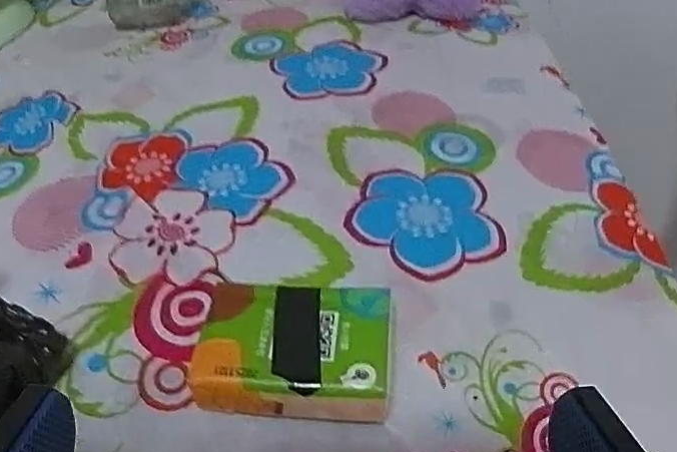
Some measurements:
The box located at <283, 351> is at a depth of 22 cm.
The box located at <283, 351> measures 7 cm across.
